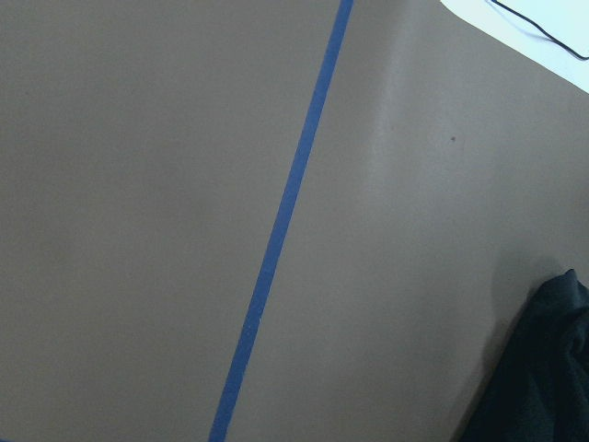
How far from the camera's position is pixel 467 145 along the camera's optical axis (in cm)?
35.9

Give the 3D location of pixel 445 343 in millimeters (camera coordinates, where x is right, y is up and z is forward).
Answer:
(112, -89, 319)

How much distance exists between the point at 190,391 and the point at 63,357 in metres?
0.07

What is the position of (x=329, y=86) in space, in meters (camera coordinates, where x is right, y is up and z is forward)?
(0.026, 0.103, 0.322)

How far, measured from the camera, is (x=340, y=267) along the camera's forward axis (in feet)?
0.98

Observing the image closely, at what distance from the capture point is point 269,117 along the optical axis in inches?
11.85

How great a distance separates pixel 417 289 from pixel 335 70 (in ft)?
0.58

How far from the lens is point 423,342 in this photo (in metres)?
0.31

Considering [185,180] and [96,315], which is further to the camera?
[185,180]

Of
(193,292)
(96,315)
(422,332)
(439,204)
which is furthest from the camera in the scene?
(439,204)

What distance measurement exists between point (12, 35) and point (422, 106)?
290 millimetres

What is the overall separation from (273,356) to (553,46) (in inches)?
22.74

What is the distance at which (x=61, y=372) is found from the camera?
0.764 feet

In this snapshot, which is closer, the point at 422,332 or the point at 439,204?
the point at 422,332

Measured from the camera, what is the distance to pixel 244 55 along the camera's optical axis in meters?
0.30

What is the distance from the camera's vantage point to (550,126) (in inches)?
15.62

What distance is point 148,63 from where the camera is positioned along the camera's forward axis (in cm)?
27.9

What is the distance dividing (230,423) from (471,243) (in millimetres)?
225

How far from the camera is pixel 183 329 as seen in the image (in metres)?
0.26

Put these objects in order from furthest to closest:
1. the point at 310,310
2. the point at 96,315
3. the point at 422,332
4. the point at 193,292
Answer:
the point at 422,332 → the point at 310,310 → the point at 193,292 → the point at 96,315

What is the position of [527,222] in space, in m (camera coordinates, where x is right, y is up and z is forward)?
(0.200, 0.001, 0.367)

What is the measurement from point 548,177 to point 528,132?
44 millimetres

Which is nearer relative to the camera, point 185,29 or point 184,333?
point 184,333
